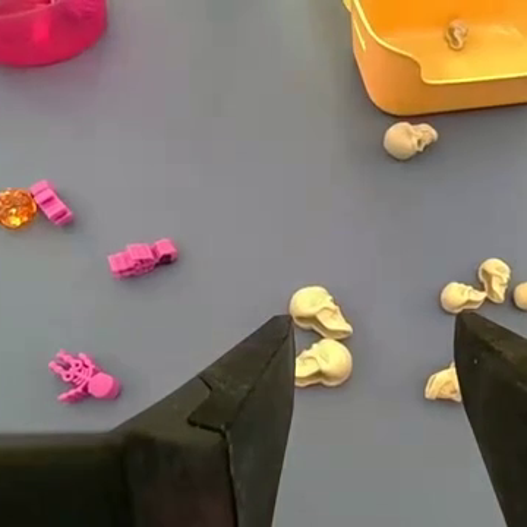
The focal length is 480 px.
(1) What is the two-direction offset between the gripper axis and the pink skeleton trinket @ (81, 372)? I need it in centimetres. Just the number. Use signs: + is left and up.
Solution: (12.7, -7.2)
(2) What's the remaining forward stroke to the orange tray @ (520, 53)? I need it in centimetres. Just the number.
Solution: 29.5
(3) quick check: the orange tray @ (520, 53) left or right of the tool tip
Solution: right
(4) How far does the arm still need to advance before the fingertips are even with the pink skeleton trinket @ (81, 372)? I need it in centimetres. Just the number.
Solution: 9.5
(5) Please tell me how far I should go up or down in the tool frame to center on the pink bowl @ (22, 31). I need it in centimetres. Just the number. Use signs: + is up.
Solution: 8.9
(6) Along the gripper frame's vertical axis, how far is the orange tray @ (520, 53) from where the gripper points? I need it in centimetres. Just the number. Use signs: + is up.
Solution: 7.8
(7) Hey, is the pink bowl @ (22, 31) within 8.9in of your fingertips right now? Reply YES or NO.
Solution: NO
